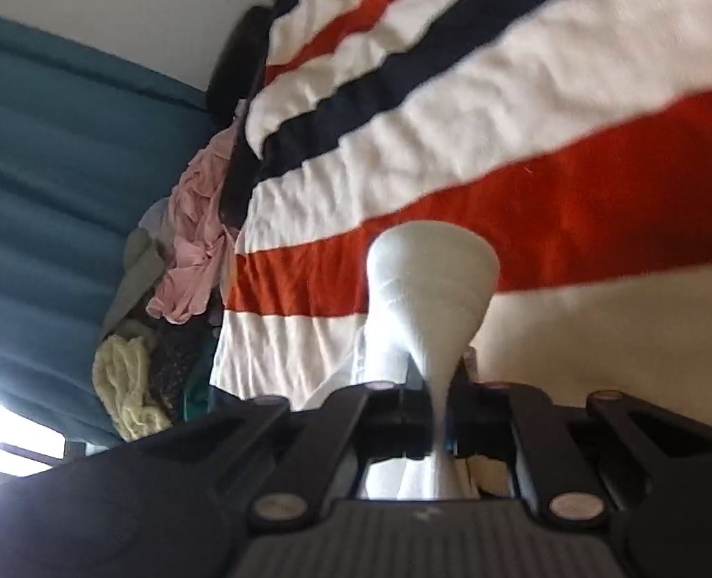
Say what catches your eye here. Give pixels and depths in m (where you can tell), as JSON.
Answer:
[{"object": "teal curtain", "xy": [13, 145], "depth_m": 1.617}, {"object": "white sock", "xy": [433, 274]}]

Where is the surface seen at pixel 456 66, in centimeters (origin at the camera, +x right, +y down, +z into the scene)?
(8.1, -18.7, 39.3)

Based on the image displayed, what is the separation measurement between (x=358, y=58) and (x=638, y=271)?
0.505 m

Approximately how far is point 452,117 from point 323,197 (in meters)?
0.235

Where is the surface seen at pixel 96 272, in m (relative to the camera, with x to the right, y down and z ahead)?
(-0.972, -0.041, 1.728)

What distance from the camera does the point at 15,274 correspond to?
1577 millimetres

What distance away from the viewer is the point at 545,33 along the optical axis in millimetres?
293

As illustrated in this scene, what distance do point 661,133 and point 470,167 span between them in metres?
0.162

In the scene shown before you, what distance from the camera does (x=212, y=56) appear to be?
70.94 inches

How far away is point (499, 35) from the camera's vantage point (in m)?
0.341

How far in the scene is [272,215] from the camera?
0.706 metres

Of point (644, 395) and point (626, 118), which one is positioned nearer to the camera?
point (644, 395)

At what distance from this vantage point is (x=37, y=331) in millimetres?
1581

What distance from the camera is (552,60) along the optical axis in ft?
0.932

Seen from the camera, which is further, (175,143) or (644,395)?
(175,143)

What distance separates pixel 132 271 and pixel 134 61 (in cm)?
94.4

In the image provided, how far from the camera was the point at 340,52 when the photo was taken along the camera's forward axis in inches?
25.91

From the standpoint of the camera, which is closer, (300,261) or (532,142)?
(532,142)
